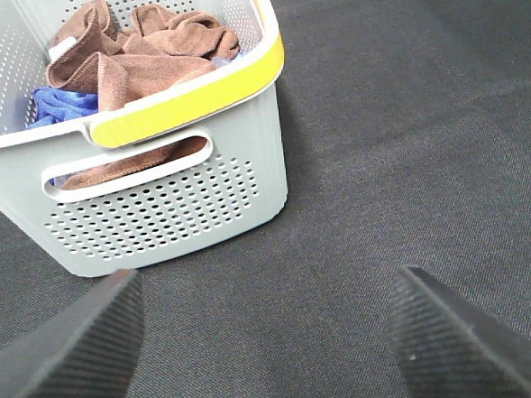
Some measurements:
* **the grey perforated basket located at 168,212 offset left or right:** Left 3 in.
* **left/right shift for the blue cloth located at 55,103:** Left 9 in.
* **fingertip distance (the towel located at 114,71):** 13 in.
